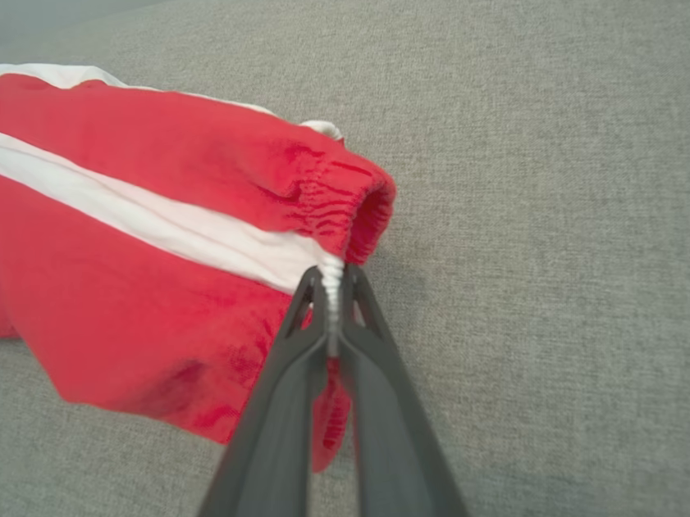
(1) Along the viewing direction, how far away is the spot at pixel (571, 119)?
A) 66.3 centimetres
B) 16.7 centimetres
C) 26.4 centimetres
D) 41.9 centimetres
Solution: B
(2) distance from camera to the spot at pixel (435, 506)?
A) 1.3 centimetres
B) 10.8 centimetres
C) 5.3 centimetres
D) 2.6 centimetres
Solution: C
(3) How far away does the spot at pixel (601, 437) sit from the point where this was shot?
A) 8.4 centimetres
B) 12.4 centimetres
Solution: B
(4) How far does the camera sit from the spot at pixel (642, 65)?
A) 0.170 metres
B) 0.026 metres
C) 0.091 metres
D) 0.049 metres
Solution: A
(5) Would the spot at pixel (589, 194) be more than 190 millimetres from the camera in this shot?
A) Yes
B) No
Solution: B
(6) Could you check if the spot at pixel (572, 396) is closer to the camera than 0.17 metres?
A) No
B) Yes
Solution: B
